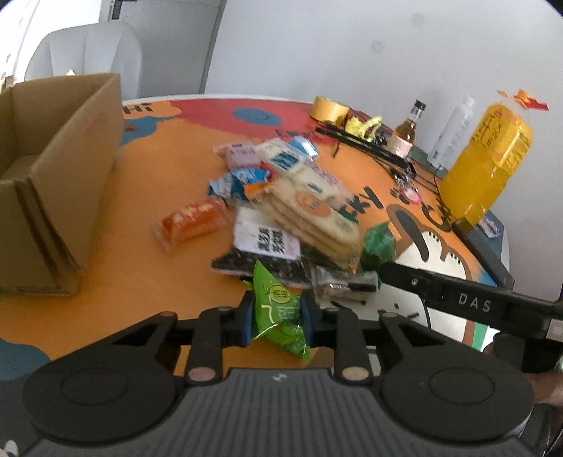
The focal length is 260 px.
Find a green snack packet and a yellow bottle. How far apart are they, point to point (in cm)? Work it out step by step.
Green snack packet: pixel (378, 246), depth ≈ 20.9 cm
Yellow bottle: pixel (470, 195), depth ≈ 38.3 cm
Difference across the image ≈ 27.9 cm
Depth difference = 38.3 − 20.9 = 17.4 cm
Distance = √(difference across the image² + depth difference²) = √(27.9² + 17.4²) = 32.9 cm
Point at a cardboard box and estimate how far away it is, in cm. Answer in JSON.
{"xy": [61, 192], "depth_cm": 10.3}
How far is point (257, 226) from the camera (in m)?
0.197
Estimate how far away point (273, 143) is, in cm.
31.8
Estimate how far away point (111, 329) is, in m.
0.133
